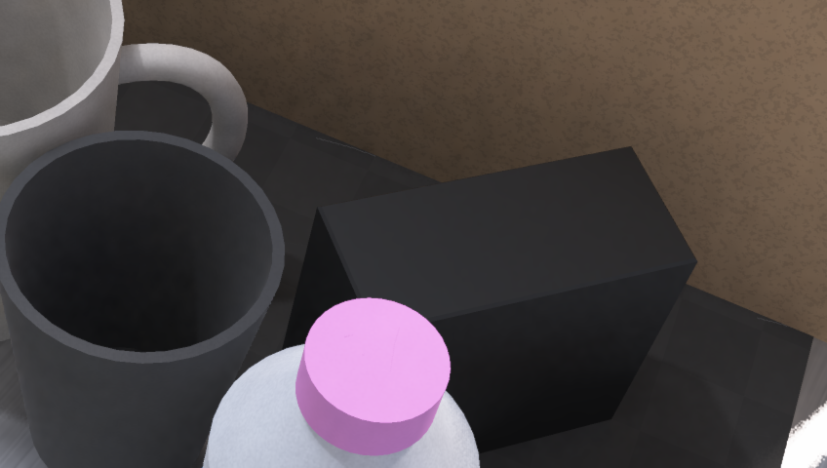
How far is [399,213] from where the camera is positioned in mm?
436

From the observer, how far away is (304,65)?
0.53 m

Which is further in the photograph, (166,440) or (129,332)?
(129,332)

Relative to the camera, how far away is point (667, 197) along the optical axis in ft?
1.71

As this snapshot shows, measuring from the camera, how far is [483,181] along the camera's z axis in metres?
0.45

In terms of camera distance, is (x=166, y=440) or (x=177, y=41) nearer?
(x=166, y=440)

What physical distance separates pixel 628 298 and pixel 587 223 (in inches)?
0.89

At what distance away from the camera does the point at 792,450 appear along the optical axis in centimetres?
51.5

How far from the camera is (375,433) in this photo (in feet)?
1.13

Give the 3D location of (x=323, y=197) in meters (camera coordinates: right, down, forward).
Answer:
(-0.028, -0.011, 0.538)

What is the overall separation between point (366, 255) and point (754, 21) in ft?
0.41

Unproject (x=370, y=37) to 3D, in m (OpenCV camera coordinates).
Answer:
(-0.013, -0.059, 0.516)

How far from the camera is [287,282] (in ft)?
1.69

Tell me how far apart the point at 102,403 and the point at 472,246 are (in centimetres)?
9.9

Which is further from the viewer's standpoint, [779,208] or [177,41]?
[177,41]

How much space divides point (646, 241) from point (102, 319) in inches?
5.91

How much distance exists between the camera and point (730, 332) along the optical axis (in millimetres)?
537
